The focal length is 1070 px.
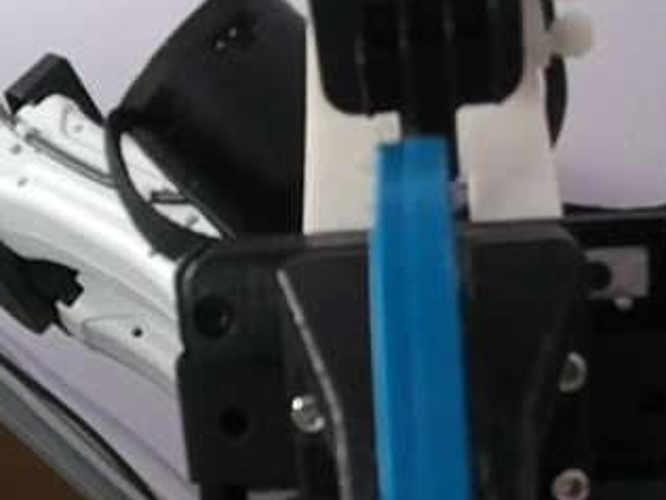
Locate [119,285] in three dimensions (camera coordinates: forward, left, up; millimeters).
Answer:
(448, 90, -15)

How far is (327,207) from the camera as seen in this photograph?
20.9cm

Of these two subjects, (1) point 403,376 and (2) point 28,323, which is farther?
(2) point 28,323

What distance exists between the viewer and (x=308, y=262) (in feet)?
0.59

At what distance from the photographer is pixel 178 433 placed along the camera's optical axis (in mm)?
776

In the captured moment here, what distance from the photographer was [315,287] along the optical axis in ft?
0.57

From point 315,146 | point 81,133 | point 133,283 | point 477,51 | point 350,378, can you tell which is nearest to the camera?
point 350,378

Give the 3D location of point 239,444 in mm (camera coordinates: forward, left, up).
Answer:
(207, 18, -38)

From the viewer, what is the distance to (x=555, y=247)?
176 mm

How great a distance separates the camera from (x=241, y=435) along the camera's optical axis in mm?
207

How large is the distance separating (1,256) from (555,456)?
373 millimetres

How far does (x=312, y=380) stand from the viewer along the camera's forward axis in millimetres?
161

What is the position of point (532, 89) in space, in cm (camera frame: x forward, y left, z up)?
(21.0, -3.9, 3.2)

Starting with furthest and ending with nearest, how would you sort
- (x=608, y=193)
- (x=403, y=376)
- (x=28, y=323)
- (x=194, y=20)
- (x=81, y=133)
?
(x=608, y=193), (x=28, y=323), (x=81, y=133), (x=194, y=20), (x=403, y=376)

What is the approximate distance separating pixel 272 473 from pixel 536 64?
9.4cm

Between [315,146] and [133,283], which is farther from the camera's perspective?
[133,283]

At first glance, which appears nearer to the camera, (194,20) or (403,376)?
(403,376)

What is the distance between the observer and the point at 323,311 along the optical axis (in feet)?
0.55

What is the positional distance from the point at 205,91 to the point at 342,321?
11.7 centimetres

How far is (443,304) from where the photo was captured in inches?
3.93

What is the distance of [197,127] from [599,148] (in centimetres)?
44.7

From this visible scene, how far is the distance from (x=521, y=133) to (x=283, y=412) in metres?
0.07
